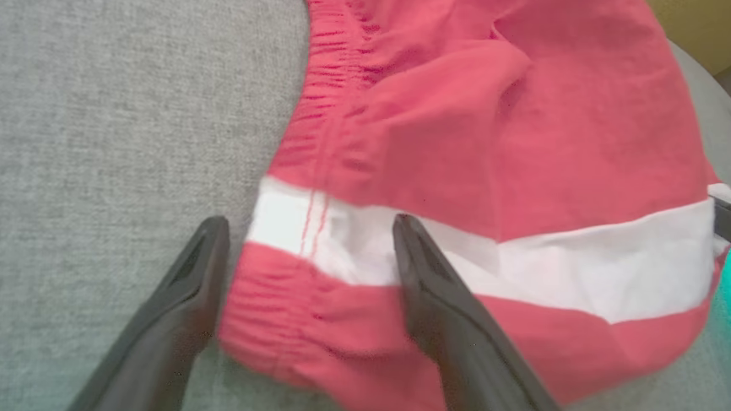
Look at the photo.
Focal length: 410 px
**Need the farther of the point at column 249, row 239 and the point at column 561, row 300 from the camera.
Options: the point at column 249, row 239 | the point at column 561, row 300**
the point at column 561, row 300

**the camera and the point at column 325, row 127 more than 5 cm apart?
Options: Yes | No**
Yes

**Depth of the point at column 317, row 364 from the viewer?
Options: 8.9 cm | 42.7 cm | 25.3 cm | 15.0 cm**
8.9 cm

